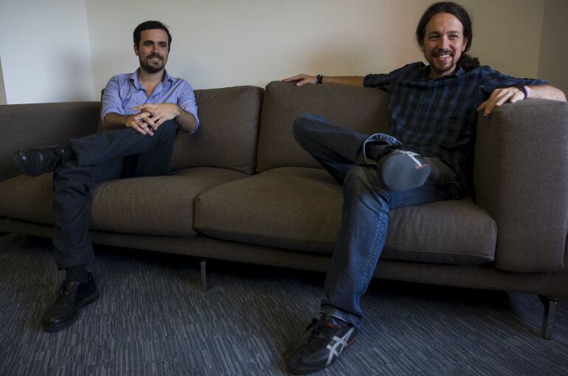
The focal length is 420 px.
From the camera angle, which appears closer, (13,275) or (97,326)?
(97,326)

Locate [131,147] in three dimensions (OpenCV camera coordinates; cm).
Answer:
(-62, -16, 170)

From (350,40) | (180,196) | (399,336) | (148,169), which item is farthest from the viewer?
(350,40)

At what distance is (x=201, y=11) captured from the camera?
2541mm

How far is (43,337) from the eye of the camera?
51.8 inches

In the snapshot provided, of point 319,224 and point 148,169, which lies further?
point 148,169

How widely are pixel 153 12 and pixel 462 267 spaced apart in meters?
2.33

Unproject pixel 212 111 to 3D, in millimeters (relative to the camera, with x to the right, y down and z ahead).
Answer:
(-363, -388, 2150)

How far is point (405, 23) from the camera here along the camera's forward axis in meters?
2.25

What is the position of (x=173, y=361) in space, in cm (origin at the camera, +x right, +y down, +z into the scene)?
(-31, 49, 118)

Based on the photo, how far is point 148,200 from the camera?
1.58 meters

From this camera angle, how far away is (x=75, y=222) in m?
1.50

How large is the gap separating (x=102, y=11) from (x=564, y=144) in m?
2.73

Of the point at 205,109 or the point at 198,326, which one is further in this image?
the point at 205,109

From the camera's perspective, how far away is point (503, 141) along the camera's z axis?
47.7 inches

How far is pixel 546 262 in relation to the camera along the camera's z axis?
3.99 feet

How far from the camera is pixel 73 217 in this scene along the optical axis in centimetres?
150

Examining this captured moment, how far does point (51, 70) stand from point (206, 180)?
1638 mm

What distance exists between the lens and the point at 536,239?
1207 millimetres

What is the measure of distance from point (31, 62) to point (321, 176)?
204 cm

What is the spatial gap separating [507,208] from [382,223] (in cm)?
37

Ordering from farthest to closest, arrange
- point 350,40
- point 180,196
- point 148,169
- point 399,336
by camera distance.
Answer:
point 350,40
point 148,169
point 180,196
point 399,336

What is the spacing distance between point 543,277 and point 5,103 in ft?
9.43
